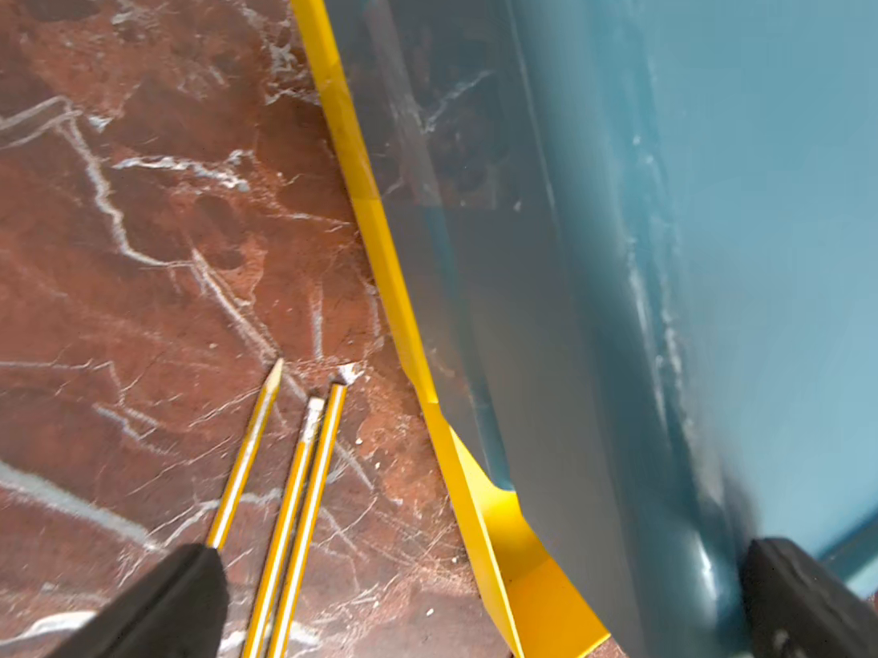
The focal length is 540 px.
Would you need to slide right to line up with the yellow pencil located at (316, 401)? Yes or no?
No.
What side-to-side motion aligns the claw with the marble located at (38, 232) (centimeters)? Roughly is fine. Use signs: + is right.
-19
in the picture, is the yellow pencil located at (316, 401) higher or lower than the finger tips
Higher.
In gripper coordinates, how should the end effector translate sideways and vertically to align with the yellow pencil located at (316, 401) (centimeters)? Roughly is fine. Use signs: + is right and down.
(-8, 9)
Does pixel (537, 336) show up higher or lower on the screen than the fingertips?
Higher.
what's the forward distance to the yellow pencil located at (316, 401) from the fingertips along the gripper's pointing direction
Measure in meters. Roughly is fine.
0.15
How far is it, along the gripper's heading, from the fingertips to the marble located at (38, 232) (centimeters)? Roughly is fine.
14
